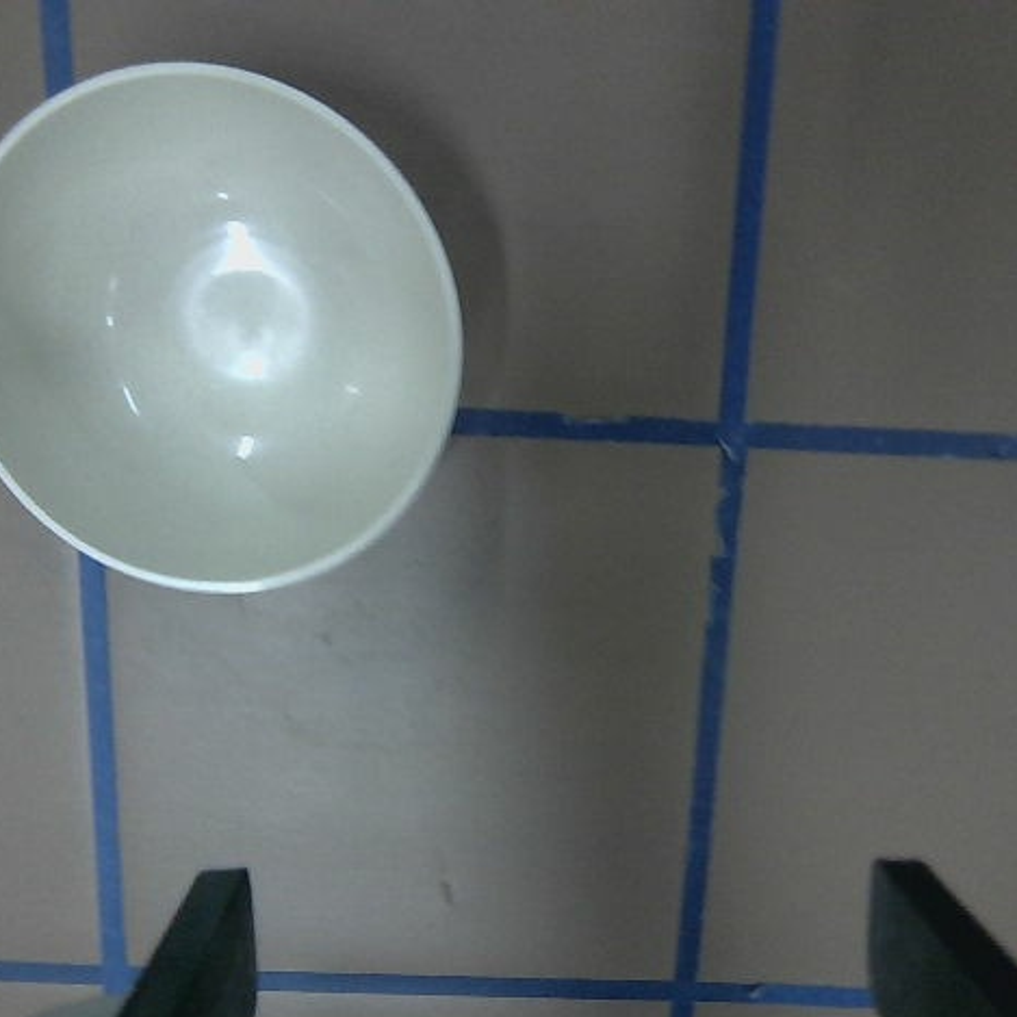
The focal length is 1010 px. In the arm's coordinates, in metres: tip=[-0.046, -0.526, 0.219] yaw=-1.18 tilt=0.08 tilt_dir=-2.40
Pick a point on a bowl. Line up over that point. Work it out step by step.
Bowl: pixel (202, 315)
Spot straight below the gripper: (495, 559)
Gap right in the image: about -0.104 m
Gap up in the image: about 0.094 m
Image right, in the arm's axes = (cos(yaw), sin(yaw)) = (cos(-1.18), sin(-1.18)) = (0.381, -0.925)
Image up, in the arm's axes = (-sin(yaw), cos(yaw)) = (0.925, 0.381)
Move = gap right * image right + gap up * image up = -0.104 * (0.381, -0.925) + 0.094 * (0.925, 0.381) = (0.047, 0.132) m
Goal = tip + move = (-0.046, -0.526) + (0.047, 0.132) = (0.001, -0.394) m
Length of the move = sqrt(0.047^2 + 0.132^2) = 0.140 m
Already lined up (within 0.02 m)? 0.140 >= 0.02, so no
